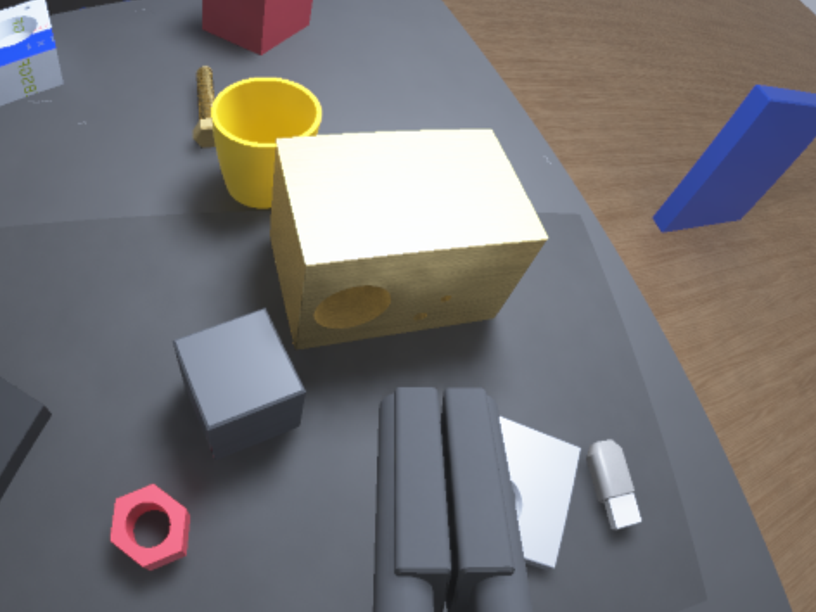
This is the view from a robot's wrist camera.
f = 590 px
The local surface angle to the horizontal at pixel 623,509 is 1 deg.
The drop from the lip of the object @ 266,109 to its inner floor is 55 mm.
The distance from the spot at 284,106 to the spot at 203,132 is 57 mm.
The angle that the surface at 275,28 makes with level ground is 90 deg.
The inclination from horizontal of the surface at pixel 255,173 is 83 deg.
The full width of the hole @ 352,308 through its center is 38 mm.
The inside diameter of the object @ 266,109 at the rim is 56 mm.
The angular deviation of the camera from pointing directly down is 34 deg.
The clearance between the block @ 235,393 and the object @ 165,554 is 29 mm.
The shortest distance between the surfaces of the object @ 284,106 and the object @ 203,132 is 15 mm.
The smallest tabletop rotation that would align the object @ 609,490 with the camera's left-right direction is 78 deg.
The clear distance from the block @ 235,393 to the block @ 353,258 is 15 mm.
